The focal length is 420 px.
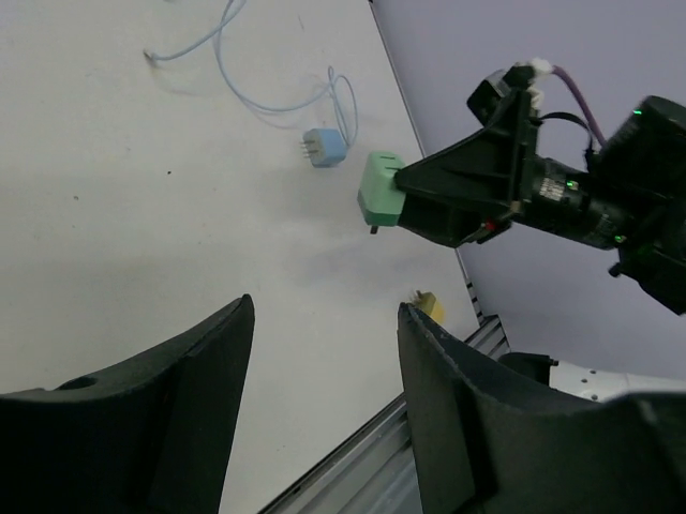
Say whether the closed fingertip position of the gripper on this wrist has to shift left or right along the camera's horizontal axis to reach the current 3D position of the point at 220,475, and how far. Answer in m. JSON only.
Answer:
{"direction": "left", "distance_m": 0.027}

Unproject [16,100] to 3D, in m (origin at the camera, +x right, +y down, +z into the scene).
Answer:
(-0.228, -0.112, 0.292)

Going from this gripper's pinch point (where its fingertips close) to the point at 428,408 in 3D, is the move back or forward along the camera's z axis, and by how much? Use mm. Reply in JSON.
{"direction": "back", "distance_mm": 53}

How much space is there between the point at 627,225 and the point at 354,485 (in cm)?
35.2

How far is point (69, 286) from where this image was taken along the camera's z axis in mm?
287

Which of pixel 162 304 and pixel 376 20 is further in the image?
pixel 376 20

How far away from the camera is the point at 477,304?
0.821 m

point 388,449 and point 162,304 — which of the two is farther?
point 388,449

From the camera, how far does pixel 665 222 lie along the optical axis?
0.314m

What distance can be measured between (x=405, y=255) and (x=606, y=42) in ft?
1.484

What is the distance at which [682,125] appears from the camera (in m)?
0.276

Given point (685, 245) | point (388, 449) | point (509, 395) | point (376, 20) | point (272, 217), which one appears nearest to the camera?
point (509, 395)

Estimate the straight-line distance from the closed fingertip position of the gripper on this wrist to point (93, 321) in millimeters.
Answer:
223

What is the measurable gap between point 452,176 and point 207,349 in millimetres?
244

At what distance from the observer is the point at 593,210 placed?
12.56 inches

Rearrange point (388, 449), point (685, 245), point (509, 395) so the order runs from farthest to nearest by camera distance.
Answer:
point (388, 449)
point (685, 245)
point (509, 395)

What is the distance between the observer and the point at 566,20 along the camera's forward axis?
0.664 meters

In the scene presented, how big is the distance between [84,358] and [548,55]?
2.539ft

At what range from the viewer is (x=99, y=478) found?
0.061m

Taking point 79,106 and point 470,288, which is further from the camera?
point 470,288

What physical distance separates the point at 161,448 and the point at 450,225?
0.315m

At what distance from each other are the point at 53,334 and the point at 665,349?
0.816m

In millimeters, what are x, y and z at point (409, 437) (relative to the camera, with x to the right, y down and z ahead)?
(86, 223, 523)

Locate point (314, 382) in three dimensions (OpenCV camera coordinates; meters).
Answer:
(-0.028, 0.127, 0.431)

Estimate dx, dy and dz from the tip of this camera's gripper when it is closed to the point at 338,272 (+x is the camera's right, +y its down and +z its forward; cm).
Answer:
(0.2, -0.2, 35.7)

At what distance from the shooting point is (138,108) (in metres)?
0.362

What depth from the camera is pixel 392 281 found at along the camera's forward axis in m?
0.591
